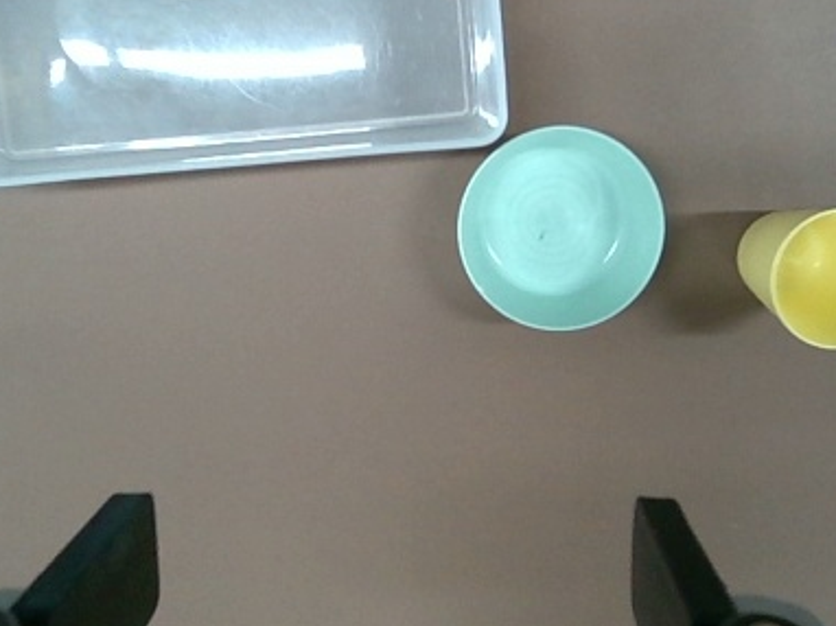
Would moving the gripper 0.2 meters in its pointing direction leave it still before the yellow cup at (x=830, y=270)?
yes
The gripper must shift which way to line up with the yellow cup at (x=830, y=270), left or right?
right
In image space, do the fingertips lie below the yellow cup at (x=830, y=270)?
yes
